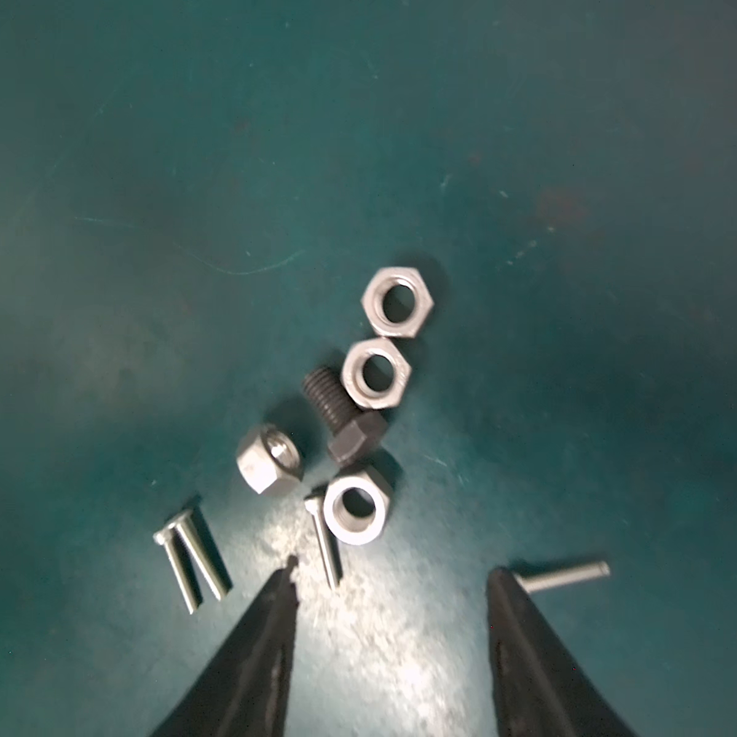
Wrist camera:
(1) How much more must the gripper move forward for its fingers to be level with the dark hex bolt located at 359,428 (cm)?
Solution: 5.5 cm
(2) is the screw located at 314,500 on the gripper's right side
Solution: No
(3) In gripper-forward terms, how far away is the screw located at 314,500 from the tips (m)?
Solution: 0.059 m
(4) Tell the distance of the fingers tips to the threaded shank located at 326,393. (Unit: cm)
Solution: 7.2 cm
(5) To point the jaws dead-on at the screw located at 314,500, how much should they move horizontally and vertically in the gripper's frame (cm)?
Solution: Left by 2.5 cm, then down by 3.2 cm
